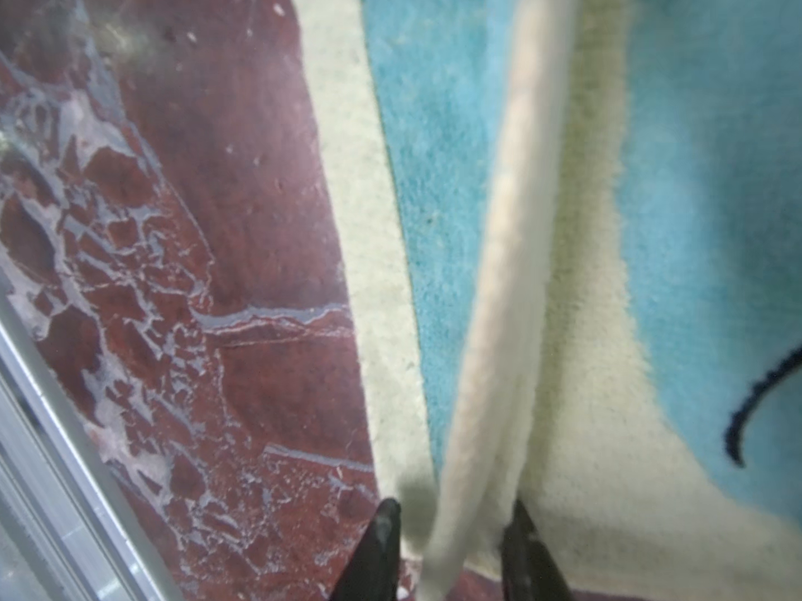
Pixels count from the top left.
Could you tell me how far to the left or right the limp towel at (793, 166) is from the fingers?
Right: 5.4 centimetres.
